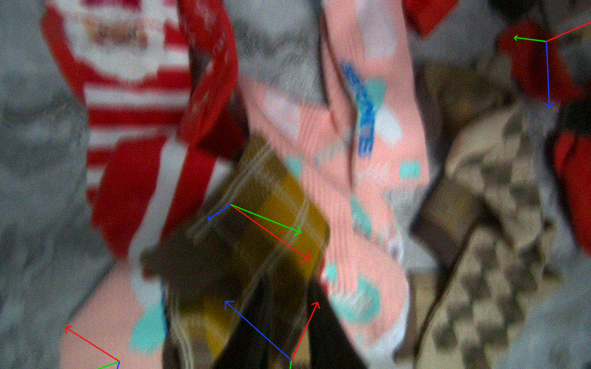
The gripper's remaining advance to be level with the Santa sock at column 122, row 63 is eleven centimetres.
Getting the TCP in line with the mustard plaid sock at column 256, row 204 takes two centimetres to the left and three centimetres up.
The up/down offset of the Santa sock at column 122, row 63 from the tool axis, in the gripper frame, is nine centimetres up.
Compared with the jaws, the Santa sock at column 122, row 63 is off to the left.
